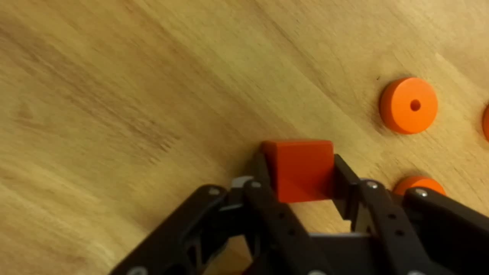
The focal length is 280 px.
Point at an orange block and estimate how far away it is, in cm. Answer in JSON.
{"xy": [299, 159], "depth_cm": 15.0}
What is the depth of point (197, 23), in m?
0.16
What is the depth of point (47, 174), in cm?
15.2
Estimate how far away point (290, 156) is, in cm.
14.9
